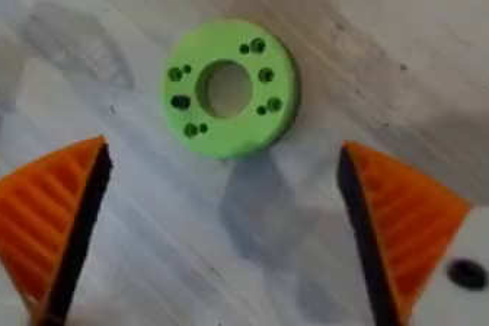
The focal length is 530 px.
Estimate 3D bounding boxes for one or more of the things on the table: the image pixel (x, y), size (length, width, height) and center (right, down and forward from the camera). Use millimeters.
- green round plastic disc: [272, 105]; [85, 85, 21]; [-8, -48, 345] mm

